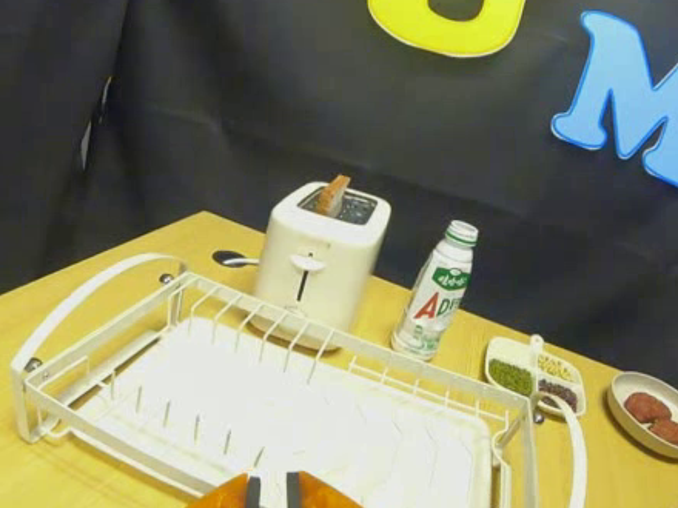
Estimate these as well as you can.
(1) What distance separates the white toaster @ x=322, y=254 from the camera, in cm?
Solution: ~50.9 cm
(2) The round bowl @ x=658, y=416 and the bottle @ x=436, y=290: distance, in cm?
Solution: ~43.4 cm
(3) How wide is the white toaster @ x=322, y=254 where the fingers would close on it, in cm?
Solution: ~12.0 cm
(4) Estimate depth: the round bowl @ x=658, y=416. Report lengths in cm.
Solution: ~56.0 cm
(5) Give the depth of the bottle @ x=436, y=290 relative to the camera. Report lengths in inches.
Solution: ~21.6 in
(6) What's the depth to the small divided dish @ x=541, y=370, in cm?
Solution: ~62.9 cm
